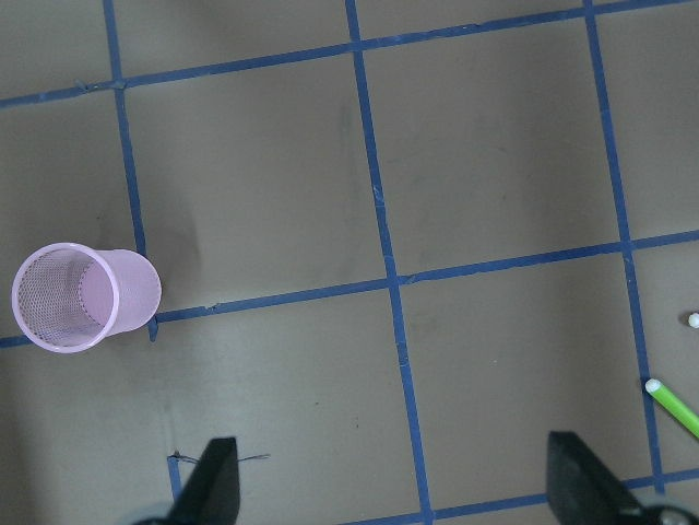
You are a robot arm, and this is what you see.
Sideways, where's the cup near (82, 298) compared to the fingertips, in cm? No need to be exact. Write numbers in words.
Twenty-eight centimetres left.
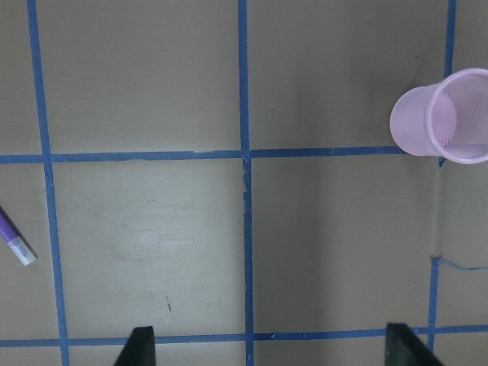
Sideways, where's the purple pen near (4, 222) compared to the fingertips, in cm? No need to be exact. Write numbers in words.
Thirty centimetres left.
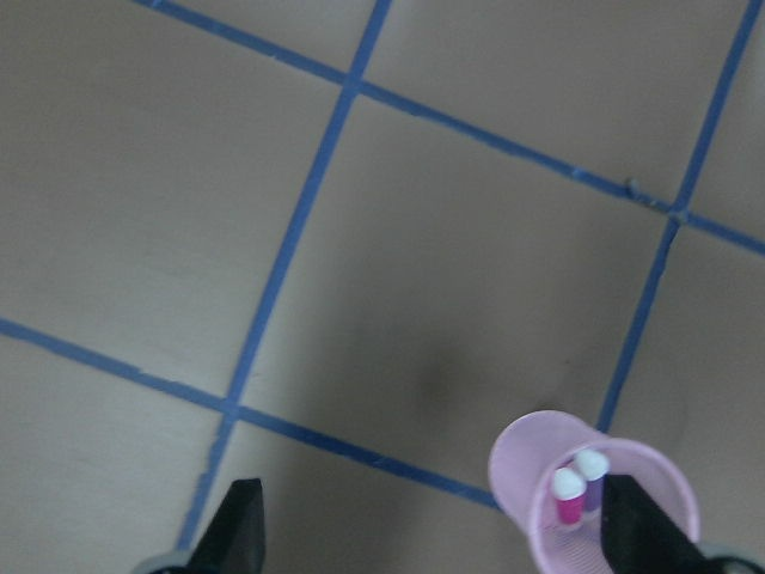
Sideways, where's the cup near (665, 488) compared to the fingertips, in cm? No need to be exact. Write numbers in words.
Thirteen centimetres right.
